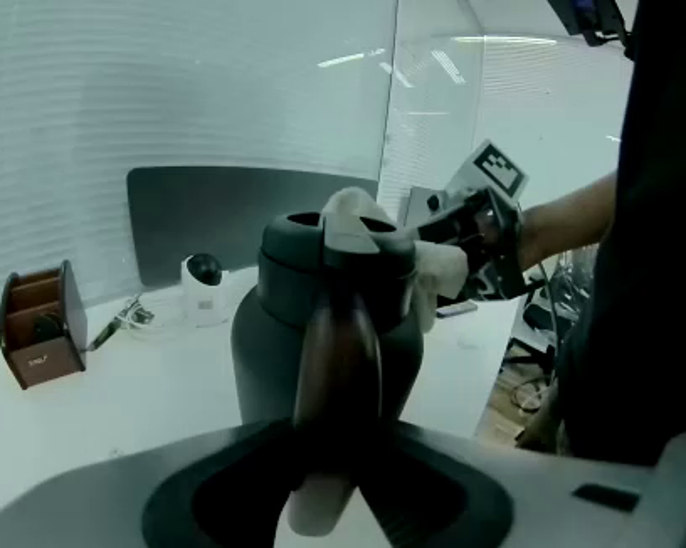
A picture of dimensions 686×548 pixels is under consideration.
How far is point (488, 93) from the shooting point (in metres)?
1.646

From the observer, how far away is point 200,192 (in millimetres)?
474

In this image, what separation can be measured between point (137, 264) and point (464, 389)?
62.0 centimetres

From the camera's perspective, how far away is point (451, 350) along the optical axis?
413 mm

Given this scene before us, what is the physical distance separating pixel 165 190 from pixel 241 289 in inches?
10.04

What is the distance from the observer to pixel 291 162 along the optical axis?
2.226 feet

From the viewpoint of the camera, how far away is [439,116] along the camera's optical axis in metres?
1.260

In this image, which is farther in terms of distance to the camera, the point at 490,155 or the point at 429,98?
the point at 429,98

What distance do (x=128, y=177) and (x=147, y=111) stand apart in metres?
0.146

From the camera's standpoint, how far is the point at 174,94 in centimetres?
39.8

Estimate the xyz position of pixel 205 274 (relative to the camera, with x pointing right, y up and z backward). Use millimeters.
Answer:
(-219, 1, -374)

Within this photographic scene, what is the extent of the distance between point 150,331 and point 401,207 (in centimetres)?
111.5

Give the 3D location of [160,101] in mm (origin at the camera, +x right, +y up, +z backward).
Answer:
(-350, 352, -383)

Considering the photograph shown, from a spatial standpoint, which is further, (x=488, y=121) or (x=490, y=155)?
(x=488, y=121)

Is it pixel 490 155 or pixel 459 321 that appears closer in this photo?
pixel 490 155

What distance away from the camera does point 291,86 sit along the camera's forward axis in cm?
59.2

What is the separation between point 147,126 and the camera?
383 mm
